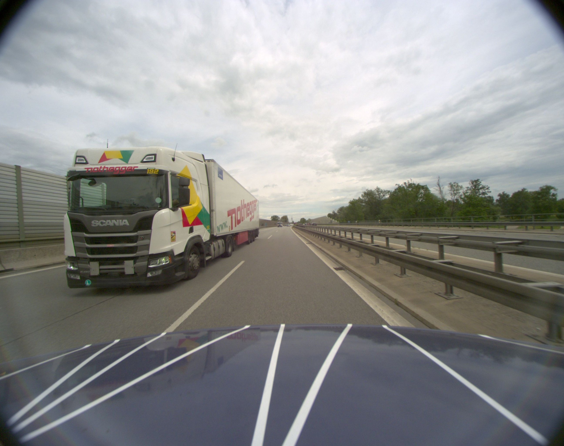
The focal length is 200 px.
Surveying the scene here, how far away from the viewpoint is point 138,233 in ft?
14.6

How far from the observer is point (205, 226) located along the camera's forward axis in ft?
21.9

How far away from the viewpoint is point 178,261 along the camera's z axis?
501 cm

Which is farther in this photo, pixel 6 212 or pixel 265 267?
pixel 6 212

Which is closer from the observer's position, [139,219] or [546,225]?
[139,219]

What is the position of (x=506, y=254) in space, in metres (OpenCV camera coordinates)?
(4.16, 0.53, 3.69)

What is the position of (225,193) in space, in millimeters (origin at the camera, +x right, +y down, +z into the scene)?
(-2555, -1428, 8853)

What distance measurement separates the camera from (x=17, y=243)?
27.8 feet

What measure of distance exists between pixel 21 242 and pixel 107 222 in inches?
336

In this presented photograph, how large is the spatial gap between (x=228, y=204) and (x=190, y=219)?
3.77 metres

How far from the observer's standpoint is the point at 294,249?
12077 mm

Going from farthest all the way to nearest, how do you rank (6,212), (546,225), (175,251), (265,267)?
(546,225) > (6,212) > (265,267) > (175,251)

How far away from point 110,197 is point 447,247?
926 cm

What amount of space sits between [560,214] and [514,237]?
13.2ft

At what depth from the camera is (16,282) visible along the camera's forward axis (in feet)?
21.4

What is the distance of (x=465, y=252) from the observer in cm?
430

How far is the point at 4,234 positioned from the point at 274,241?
14.6 metres

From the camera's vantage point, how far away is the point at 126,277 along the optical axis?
4.51 meters

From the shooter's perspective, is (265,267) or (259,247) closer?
(265,267)

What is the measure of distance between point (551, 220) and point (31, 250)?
3003 cm

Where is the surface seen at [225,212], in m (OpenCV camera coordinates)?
(-2.52, -0.56, 8.66)

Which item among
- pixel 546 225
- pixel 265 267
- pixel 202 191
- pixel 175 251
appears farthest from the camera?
pixel 546 225

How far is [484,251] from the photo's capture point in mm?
4287
